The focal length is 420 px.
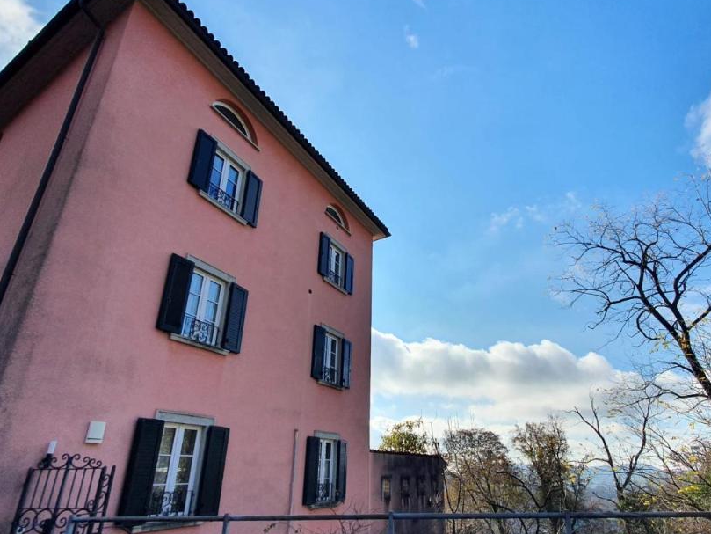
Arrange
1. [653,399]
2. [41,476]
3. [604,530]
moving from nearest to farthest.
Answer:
[41,476]
[653,399]
[604,530]

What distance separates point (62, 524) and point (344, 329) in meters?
8.15

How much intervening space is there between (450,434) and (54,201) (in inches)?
1013

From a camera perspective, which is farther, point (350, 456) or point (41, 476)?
point (350, 456)

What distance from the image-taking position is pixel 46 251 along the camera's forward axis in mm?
6711

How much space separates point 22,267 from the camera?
7013mm

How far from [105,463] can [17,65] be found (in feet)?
28.0

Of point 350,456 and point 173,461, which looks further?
point 350,456

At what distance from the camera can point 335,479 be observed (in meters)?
10.7

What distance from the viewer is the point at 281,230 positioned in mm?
11318

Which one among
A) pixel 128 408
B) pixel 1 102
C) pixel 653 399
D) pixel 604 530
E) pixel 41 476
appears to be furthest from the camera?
pixel 604 530

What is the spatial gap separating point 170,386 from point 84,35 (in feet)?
23.3

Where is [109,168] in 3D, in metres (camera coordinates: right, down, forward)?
(-3.93, -1.52, 7.76)

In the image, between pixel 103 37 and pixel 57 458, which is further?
pixel 103 37

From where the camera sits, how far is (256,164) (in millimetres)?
11100

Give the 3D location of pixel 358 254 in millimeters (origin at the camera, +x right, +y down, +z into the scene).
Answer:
(231, -325, 15040)

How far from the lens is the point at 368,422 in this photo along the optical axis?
12.7 m

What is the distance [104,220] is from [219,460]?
4479 millimetres

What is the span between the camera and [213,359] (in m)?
8.40

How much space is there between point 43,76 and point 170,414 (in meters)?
7.95

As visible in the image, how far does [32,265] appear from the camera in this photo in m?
6.79

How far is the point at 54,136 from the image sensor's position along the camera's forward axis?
29.1ft

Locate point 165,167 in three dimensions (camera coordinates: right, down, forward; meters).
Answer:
(-3.43, -1.76, 8.68)
